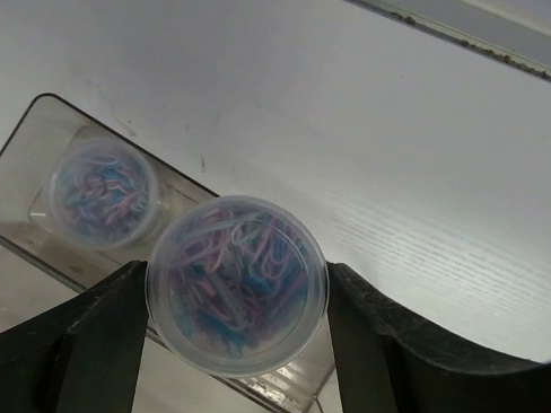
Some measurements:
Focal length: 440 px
the bins located at 12,185 rearward offset from the pot located at 235,286 (millimetres): 93
the point at 277,29 rearward offset from the point at 225,221 (millimetres): 145
the point at 464,84 rearward offset from the point at 271,277 (millimetres): 150
